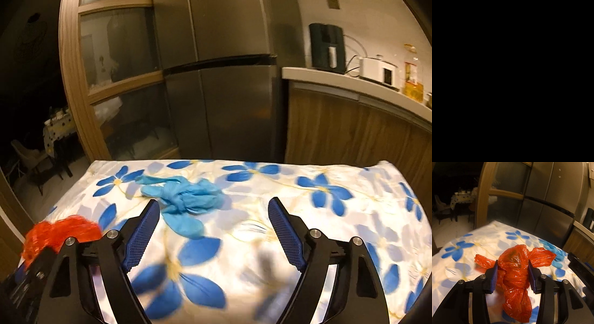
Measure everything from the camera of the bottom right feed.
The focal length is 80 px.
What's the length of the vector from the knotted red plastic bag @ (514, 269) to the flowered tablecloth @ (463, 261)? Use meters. approx. 0.133m
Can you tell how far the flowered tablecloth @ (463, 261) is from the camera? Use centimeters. approx. 15.1cm
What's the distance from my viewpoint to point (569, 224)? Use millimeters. approx. 557mm
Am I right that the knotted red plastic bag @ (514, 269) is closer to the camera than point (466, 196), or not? yep
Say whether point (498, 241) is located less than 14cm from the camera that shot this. nope
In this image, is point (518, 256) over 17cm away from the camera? nope
